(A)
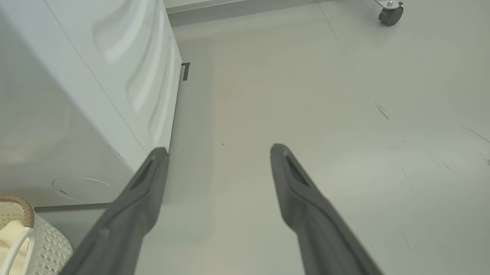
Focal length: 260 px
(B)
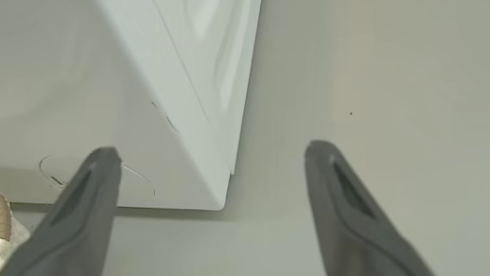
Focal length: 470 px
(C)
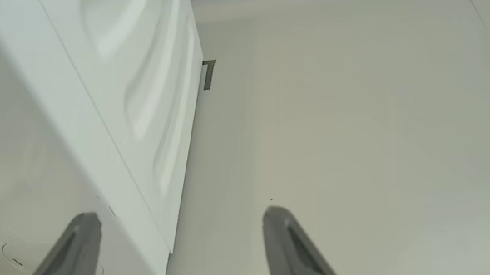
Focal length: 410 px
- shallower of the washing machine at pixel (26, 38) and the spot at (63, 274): The spot at (63, 274)
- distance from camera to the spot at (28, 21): 22.5 cm
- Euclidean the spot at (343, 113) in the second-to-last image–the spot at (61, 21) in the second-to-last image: 32.9 cm
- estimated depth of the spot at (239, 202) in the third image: 51.6 cm
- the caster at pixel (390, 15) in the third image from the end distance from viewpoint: 68.4 cm
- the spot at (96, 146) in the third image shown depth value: 29.8 cm
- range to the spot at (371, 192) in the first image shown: 45.6 cm
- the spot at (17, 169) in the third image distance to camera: 27.5 cm
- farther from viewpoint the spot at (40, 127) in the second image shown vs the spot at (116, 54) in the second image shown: The spot at (40, 127) in the second image shown
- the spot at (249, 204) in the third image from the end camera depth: 46.1 cm
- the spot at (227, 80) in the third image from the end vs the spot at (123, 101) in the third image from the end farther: The spot at (227, 80) in the third image from the end
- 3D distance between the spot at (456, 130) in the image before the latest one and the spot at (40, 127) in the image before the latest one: 37.6 cm
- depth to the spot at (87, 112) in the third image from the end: 26.9 cm
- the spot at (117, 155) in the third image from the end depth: 33.1 cm
